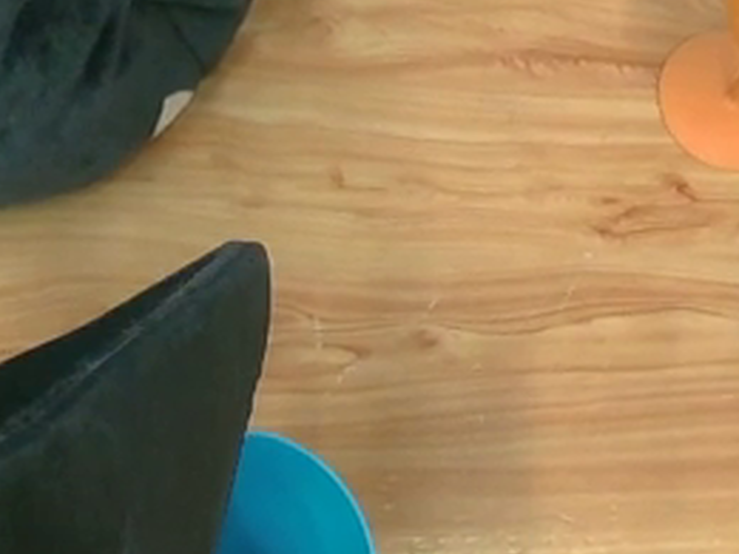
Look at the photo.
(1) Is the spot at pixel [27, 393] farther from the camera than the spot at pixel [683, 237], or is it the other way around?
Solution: The more distant is the spot at pixel [683, 237].
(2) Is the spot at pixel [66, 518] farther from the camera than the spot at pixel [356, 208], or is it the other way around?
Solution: The more distant is the spot at pixel [356, 208].
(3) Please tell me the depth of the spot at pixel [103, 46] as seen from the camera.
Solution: Its depth is about 43.2 cm.
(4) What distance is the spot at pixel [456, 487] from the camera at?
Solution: The depth is 47.9 cm.
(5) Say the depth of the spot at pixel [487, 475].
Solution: Close to 48.0 cm.
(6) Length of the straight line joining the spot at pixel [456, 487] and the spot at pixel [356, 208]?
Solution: That's roughly 12.9 cm.
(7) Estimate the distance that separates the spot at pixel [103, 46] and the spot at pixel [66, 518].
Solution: I'd say 35.7 cm.
